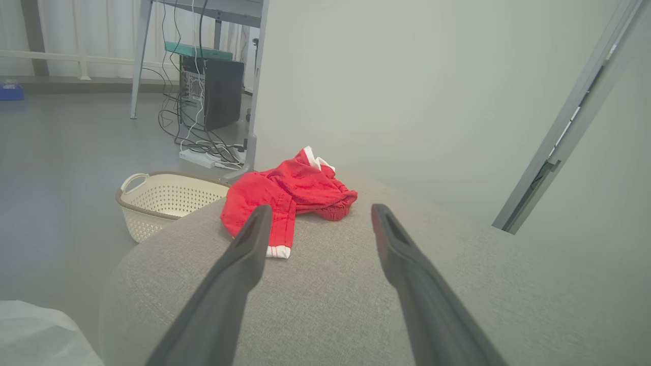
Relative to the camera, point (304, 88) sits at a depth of 939 mm.
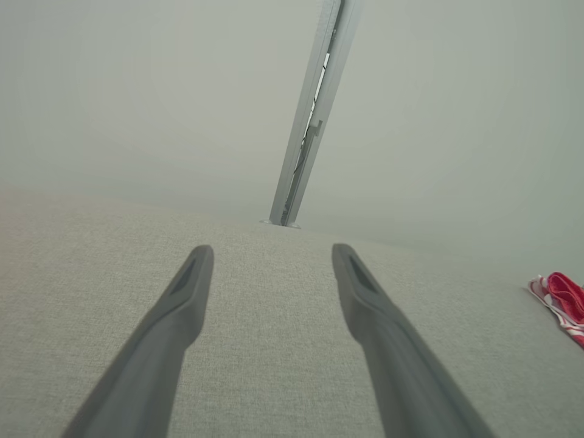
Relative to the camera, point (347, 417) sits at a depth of 212 mm.
